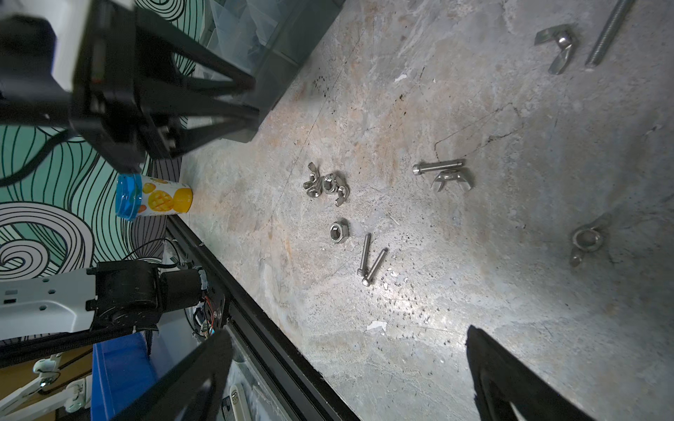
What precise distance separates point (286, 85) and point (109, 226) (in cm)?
59.2

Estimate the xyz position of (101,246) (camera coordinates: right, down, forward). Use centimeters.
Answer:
(-58.4, 8.7, 57.2)

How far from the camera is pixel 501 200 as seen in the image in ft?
0.508

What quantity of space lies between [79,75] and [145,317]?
1.150 feet

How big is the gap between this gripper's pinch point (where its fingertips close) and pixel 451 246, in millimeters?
114

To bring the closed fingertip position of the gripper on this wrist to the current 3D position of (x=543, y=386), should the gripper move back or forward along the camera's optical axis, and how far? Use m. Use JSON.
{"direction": "back", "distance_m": 0.028}

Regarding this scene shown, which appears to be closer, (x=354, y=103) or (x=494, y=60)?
(x=494, y=60)

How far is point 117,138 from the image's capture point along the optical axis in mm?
154

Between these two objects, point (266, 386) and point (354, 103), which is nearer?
point (354, 103)

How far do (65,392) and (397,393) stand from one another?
143.8cm

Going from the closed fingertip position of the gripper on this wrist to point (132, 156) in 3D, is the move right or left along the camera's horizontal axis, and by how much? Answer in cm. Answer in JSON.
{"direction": "left", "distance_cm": 15.2}

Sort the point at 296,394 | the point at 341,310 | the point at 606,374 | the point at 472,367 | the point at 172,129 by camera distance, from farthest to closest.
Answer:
the point at 296,394 > the point at 341,310 > the point at 172,129 > the point at 606,374 > the point at 472,367

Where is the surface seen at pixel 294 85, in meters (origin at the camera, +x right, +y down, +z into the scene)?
(-0.062, -0.150, 0.309)

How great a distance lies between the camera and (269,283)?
32.1cm

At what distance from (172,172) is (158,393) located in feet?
2.314

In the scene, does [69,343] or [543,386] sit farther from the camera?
[69,343]

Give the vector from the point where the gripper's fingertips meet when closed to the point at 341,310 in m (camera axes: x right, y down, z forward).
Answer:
(-0.001, 0.044, 0.141)

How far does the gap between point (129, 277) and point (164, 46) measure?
33.1 centimetres

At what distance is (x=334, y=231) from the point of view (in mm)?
241

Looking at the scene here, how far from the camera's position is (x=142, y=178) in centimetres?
46.9

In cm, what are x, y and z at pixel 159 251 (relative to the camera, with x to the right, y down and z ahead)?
(-50.9, 11.2, 65.6)

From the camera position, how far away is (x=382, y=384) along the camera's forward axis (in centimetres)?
20.3

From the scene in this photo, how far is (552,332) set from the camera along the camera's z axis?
0.445 ft

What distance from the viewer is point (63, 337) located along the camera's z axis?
1.022 feet

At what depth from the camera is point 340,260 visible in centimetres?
24.1

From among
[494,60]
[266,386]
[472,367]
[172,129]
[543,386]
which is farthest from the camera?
[266,386]

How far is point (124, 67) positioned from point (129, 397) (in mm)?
745
